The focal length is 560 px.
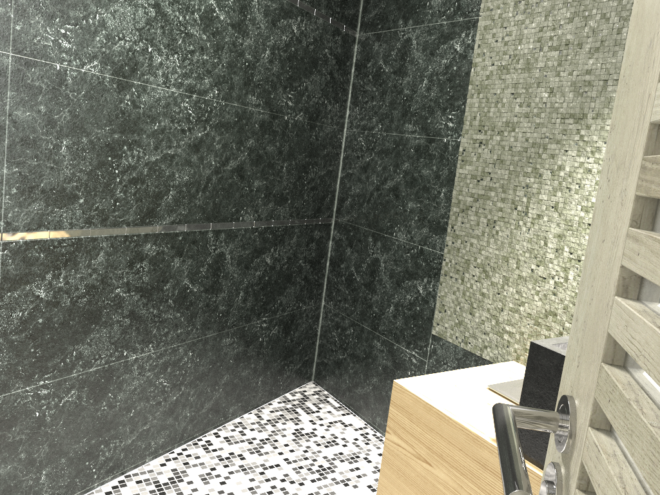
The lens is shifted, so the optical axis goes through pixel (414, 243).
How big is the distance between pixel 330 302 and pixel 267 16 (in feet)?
5.56

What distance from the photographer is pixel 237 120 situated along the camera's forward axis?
102 inches

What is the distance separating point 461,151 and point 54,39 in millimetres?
1630

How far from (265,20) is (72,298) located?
1.49 metres

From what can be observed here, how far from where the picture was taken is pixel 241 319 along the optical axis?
9.51 feet

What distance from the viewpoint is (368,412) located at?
3.18 meters

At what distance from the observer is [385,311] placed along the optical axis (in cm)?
308

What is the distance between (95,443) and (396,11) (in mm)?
2517

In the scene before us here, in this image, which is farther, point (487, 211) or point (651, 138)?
point (487, 211)

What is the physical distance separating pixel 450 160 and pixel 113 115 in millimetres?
1437

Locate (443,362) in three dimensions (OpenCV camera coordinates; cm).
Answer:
(14, 58, 272)

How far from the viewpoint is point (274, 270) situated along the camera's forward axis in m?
3.08

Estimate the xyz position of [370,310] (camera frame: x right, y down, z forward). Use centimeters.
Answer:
(-25, 38, 319)

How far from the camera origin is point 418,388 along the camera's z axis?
76.0 inches

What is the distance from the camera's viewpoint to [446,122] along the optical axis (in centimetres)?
275

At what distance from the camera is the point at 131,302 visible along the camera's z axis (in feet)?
7.41

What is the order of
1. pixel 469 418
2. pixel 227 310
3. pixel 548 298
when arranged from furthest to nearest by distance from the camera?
pixel 227 310
pixel 548 298
pixel 469 418

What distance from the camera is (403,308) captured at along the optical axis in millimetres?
2966

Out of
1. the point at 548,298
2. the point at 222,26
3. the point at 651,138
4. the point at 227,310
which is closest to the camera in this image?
the point at 651,138

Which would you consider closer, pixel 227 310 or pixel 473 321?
pixel 473 321

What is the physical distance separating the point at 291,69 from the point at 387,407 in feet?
6.07

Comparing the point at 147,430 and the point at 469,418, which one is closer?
the point at 469,418

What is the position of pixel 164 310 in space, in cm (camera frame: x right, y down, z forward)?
(-108, 29, 243)
